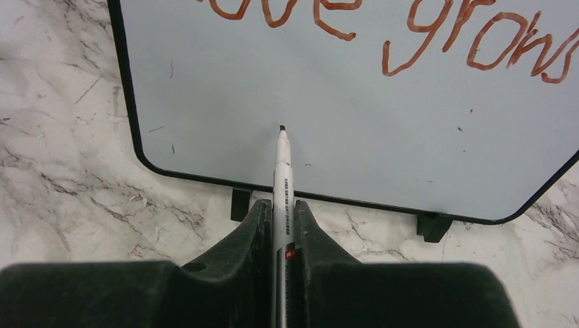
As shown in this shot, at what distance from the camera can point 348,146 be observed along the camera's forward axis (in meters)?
0.206

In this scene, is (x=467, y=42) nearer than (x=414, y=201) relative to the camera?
Yes

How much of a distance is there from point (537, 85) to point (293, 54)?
5.42 inches

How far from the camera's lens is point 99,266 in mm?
34

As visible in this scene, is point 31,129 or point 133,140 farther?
point 31,129

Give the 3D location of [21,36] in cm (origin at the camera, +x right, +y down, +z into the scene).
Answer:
(-22.1, -10.5, 25.9)

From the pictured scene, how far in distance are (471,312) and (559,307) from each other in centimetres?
35.2

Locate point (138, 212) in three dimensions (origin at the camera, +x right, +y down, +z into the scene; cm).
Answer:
(-11.7, 3.8, 24.2)

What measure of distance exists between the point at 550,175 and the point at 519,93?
3.16 inches

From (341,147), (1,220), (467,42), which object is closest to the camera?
(467,42)

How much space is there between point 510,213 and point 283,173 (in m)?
0.204

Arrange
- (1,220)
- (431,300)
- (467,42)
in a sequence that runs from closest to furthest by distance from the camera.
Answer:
(431,300)
(467,42)
(1,220)

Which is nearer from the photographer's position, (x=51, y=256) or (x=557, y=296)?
(x=51, y=256)

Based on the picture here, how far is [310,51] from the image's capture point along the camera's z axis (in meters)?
0.167

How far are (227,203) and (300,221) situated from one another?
0.151m

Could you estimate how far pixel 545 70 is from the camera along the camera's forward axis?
0.539 feet

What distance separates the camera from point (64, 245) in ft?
0.750

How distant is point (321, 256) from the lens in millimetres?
81

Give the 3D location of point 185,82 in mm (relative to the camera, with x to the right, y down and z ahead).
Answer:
(-61, -48, 184)

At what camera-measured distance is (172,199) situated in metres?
0.247

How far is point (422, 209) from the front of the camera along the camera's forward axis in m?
0.242

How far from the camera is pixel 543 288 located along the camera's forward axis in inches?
10.76

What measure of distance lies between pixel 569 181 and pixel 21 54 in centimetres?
51.2
